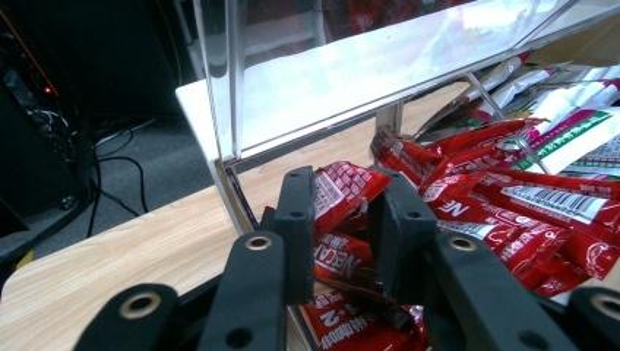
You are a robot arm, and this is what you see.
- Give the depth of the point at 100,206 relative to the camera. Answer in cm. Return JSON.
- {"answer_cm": 132}
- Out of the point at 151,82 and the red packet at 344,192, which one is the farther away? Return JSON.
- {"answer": "point at 151,82"}
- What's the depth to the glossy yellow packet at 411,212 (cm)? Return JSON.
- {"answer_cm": null}
